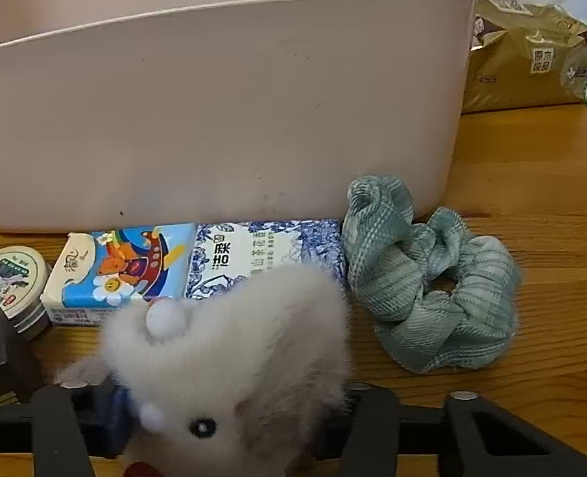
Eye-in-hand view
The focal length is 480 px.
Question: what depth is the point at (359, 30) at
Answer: About 0.158 m.

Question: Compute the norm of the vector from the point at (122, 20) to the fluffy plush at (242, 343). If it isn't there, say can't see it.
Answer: ~0.119 m

